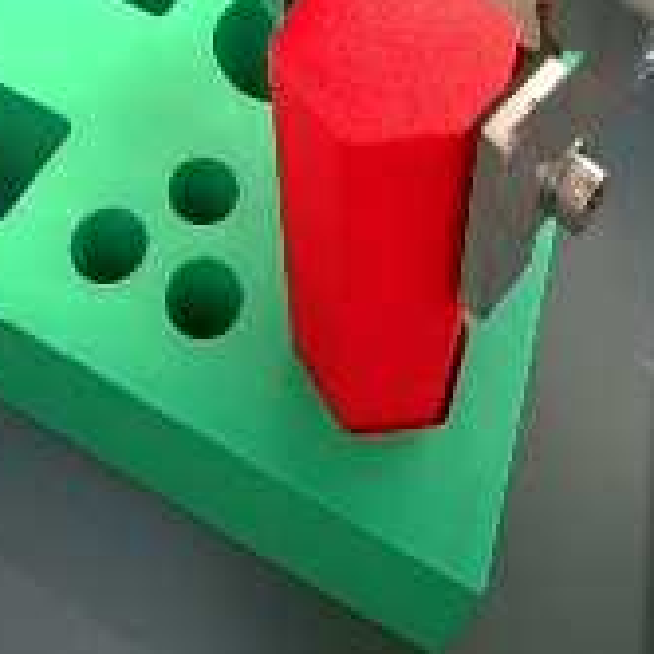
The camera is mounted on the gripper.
the surface at (x=301, y=258) depth value ... 5.7 inches
camera depth of the surface at (x=486, y=636) ... 7.8 inches
depth difference (the surface at (x=159, y=561) farther than the surface at (x=273, y=447)) ... 1.3 inches
the surface at (x=45, y=191) camera range ... 7.5 inches
